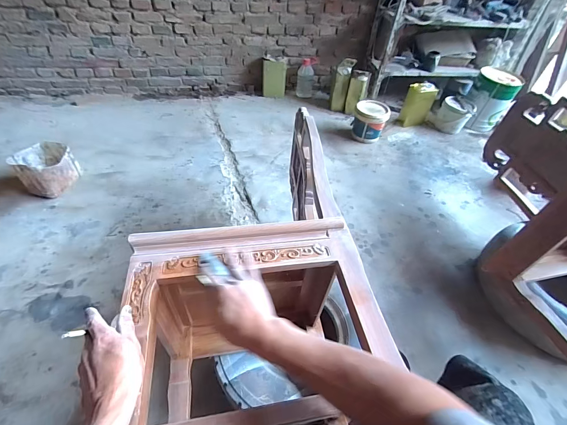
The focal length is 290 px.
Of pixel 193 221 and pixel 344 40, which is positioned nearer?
pixel 193 221

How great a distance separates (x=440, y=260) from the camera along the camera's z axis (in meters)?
1.242

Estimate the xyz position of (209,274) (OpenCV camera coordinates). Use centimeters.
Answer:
(-12.3, 10.3, 48.5)

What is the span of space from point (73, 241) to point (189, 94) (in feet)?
4.262

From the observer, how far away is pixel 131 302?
459 mm

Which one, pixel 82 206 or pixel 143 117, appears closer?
pixel 82 206

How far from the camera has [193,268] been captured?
0.513m

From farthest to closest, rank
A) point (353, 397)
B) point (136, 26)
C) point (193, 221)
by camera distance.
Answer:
point (136, 26) > point (193, 221) > point (353, 397)

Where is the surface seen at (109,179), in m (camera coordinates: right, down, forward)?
(-0.877, -0.167, 1.467)

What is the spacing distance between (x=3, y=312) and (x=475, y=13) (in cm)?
274.7

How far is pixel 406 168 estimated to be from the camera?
1.665m

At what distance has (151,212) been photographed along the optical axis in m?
1.332

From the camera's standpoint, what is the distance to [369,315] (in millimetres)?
483

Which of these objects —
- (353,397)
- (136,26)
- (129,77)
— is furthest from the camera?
(129,77)

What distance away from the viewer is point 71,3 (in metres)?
1.605

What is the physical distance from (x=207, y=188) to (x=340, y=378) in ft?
4.024

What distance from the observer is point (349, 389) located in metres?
0.334

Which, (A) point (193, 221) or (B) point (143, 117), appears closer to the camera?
(A) point (193, 221)

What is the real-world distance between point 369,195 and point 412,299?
0.555 metres

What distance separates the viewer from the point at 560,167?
3.529 ft

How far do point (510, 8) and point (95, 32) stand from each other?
97.44 inches

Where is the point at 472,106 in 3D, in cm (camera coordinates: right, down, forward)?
(116.6, -65.1, 179.8)

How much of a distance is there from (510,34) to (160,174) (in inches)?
88.77
